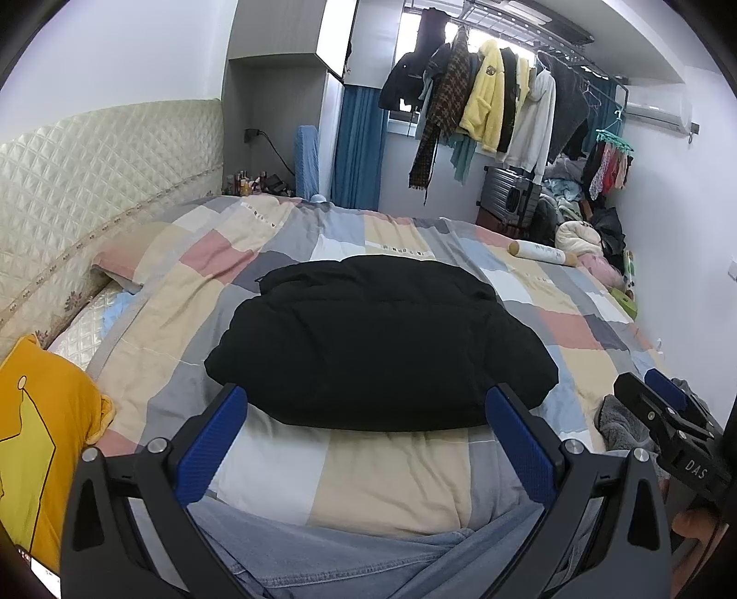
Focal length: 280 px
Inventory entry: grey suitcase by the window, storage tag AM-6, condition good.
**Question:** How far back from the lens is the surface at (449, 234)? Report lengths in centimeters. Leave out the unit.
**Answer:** 105.2

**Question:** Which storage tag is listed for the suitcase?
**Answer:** AM-6

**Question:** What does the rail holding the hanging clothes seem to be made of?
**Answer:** Metal

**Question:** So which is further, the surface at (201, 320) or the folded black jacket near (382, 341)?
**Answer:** surface at (201, 320)

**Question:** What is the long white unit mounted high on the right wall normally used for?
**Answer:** Cooling or heating the room

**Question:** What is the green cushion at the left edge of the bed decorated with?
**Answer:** The cushion at the left edge is orange-yellow, not green, and it has a paler yellow shape on it.

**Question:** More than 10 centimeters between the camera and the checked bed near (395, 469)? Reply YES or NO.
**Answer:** YES.

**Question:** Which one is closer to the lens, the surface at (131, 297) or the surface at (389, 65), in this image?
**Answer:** surface at (131, 297)

